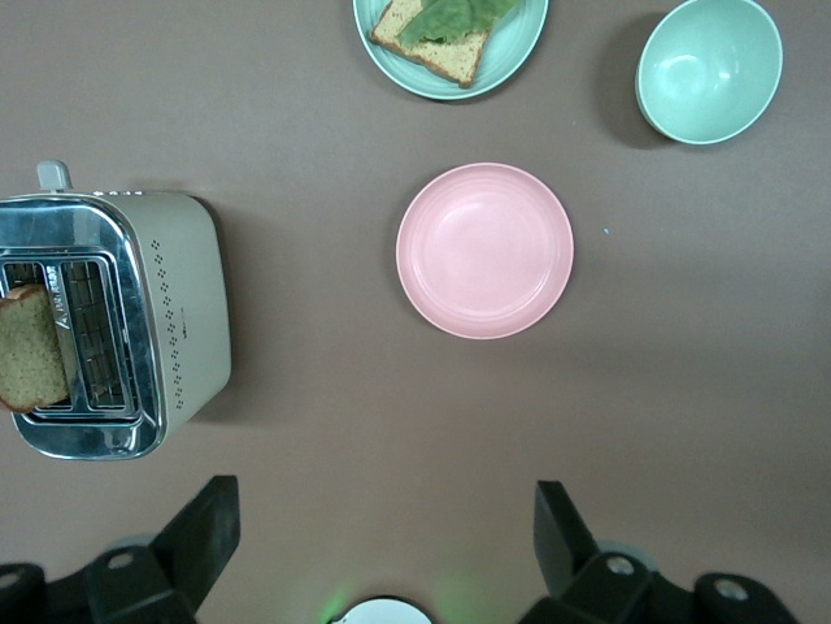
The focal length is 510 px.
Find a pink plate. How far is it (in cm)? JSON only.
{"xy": [484, 251], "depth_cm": 58.7}
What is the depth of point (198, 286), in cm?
53.1
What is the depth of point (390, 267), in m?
0.60
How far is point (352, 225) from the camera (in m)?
0.59
